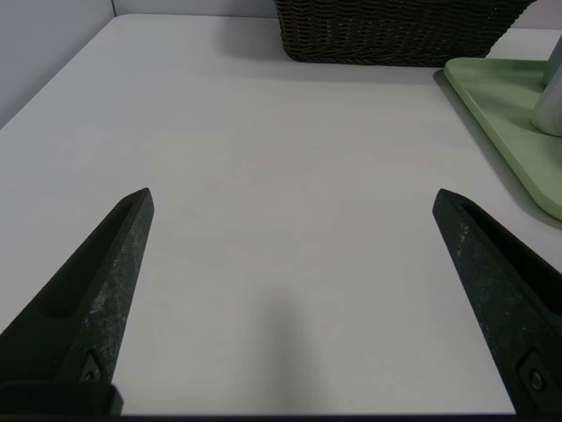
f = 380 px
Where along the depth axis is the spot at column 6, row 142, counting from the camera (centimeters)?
30.5 centimeters.
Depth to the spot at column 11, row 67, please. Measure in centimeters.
33.7 centimeters.
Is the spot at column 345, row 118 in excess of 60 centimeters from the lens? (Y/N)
N.
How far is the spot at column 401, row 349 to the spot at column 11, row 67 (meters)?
0.401 meters.
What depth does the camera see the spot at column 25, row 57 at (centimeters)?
35.7 centimeters.
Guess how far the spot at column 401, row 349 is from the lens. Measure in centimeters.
19.5 centimeters.
